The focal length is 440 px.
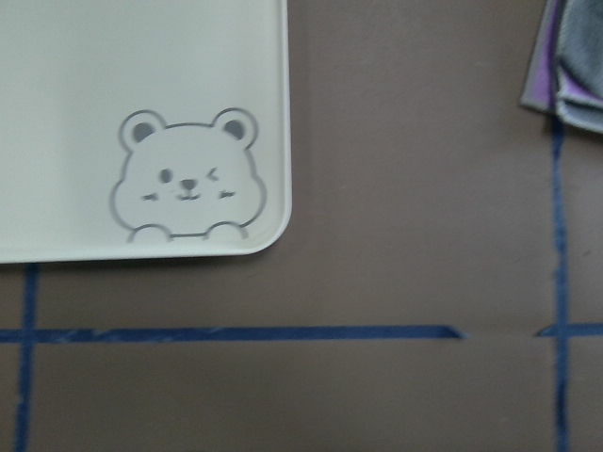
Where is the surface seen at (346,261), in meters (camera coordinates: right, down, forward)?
(0.033, 0.028, 0.329)

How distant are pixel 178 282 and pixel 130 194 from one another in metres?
0.07

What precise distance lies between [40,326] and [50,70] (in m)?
0.19

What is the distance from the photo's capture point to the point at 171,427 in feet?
1.03

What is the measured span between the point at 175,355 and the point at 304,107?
209mm

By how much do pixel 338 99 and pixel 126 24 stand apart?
173 mm

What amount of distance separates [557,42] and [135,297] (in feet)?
1.24

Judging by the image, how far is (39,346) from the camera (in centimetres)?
31.5

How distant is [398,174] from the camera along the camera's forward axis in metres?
0.34

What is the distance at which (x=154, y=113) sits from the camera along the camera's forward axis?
1.085 feet

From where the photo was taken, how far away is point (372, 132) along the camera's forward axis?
0.34 metres

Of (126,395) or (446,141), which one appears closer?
(126,395)

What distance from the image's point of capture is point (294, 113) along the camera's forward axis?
1.102 feet

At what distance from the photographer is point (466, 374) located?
32.5cm

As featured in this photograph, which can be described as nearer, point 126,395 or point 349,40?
point 126,395

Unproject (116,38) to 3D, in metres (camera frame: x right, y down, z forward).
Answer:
(-0.143, -0.143, 0.334)

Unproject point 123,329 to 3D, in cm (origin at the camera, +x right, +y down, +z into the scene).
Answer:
(-13.1, 7.6, 31.8)

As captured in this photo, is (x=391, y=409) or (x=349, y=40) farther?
(x=349, y=40)

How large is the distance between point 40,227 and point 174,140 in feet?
0.38

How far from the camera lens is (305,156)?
33.4 cm

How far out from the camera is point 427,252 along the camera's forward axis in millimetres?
331
